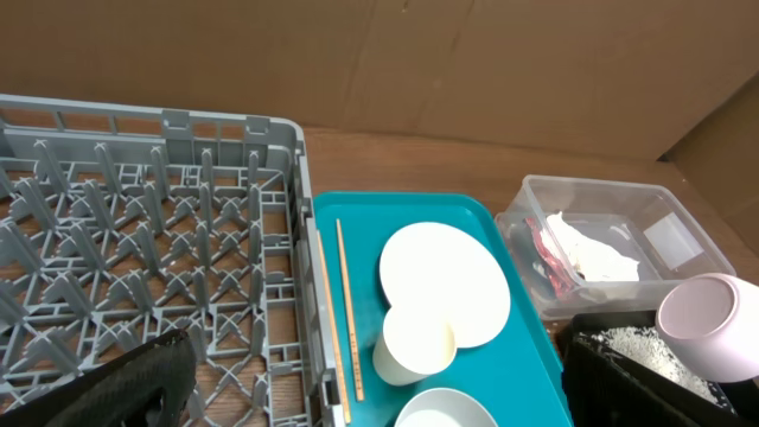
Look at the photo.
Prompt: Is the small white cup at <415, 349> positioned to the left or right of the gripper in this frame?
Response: That's right.

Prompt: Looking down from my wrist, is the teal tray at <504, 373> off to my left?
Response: no

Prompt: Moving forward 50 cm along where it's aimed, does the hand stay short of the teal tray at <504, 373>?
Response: no

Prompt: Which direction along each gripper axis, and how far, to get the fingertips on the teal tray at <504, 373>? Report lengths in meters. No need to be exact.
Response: The fingertips will meet the teal tray at <504, 373> after a gripper-frame move of 0.15 m to the right, 0.31 m down and 0.27 m forward.

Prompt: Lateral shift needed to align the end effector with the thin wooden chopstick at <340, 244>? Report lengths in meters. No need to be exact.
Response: Close to 0.05 m to the left.

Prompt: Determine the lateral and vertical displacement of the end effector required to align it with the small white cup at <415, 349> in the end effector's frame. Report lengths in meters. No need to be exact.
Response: It's 0.03 m to the right and 0.21 m down.

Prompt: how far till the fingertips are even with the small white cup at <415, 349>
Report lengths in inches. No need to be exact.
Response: Close to 8 in.

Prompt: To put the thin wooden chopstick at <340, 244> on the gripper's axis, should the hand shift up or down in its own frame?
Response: You'd move down.

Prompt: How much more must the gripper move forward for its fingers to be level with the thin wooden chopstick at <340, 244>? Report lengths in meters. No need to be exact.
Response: Approx. 0.38 m.

